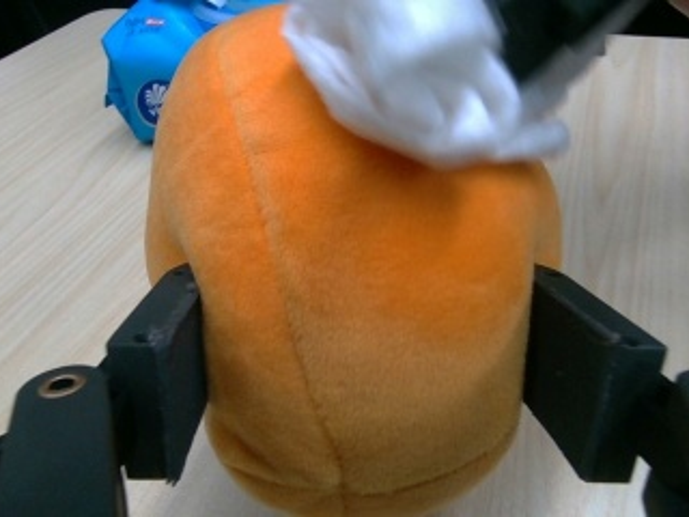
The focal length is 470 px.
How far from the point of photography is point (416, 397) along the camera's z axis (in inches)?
2.69

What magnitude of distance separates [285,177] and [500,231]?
0.112 feet

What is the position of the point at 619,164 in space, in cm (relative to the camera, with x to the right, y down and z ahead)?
(14.3, -4.9, 25.2)

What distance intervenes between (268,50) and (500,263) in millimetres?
50

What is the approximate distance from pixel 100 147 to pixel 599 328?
32.4 centimetres

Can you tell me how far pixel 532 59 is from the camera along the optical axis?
0.07m

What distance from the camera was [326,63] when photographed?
0.236 feet

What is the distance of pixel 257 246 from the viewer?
69mm

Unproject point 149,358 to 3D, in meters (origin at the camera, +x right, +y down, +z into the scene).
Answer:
(-0.027, 0.014, 0.062)

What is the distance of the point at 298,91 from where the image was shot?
0.07 meters

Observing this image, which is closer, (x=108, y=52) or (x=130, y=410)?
(x=130, y=410)

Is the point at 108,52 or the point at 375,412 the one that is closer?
the point at 375,412

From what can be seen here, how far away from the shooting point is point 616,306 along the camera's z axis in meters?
0.19

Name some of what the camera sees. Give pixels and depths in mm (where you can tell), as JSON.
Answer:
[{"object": "plush", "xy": [347, 281], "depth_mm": 68}, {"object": "wipe", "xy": [412, 74]}]

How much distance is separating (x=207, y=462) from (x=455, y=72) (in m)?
0.15

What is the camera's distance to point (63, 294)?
0.22 m

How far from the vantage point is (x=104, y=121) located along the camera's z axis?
0.33 meters

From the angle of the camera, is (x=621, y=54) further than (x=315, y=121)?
Yes
